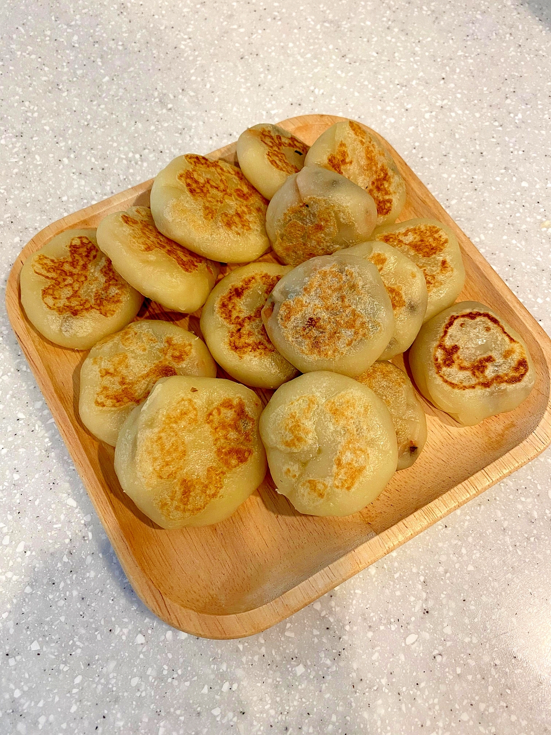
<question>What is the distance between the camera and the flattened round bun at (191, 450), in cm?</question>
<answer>32.8 cm.</answer>
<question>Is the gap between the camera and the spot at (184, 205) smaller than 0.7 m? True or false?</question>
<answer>True.</answer>
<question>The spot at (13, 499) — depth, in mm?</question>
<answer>392 mm.</answer>
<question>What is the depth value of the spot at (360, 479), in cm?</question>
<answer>31.9 cm.</answer>
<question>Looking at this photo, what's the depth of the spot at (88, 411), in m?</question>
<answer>0.346 m.</answer>
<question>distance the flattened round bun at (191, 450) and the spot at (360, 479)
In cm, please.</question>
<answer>7.6 cm.</answer>
